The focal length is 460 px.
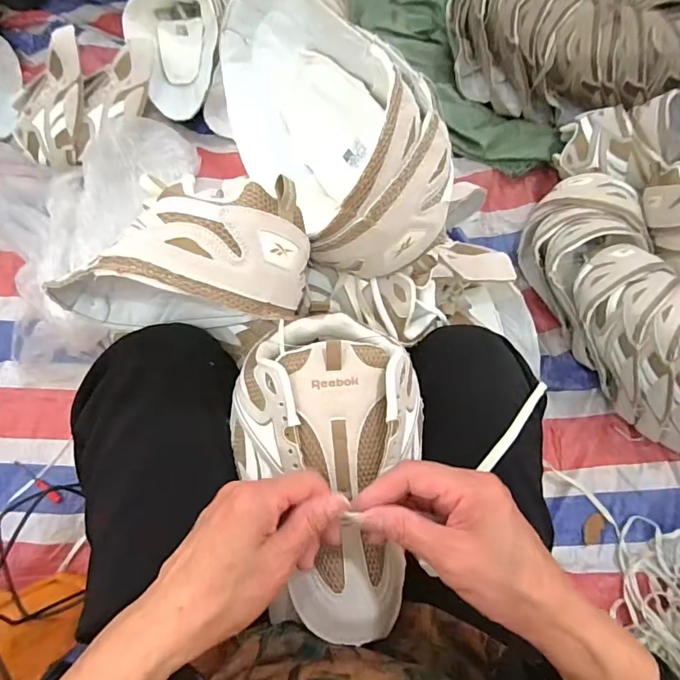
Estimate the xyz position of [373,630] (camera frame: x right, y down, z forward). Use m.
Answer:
(0.022, 0.204, 0.326)

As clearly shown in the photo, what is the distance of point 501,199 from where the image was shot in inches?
34.91

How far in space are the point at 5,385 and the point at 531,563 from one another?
0.845 meters

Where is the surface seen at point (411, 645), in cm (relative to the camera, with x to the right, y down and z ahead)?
(5.3, 23.1, 35.3)

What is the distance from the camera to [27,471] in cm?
73.7

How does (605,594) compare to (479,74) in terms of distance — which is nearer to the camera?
(605,594)

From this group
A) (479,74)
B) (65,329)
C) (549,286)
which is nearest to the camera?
(65,329)

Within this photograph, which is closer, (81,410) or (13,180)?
(81,410)

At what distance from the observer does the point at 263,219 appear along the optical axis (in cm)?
30.2

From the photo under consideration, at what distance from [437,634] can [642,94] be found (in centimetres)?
89.8

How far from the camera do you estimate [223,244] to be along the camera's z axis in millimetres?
288

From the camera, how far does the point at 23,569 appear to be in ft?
2.200

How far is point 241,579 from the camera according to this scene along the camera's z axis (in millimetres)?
239

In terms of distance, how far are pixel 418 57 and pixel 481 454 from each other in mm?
825

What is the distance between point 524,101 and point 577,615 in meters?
0.874

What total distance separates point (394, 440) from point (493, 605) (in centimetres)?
11.9

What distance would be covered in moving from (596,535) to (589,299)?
369 millimetres

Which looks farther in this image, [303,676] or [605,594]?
[605,594]

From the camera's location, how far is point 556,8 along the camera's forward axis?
78.8 cm

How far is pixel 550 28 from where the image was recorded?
786mm

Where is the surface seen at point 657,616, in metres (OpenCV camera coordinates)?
(0.454, 0.397, 0.689)

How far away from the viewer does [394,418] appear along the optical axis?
33.5cm

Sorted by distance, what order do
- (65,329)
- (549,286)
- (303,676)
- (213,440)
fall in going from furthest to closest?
(549,286)
(65,329)
(213,440)
(303,676)
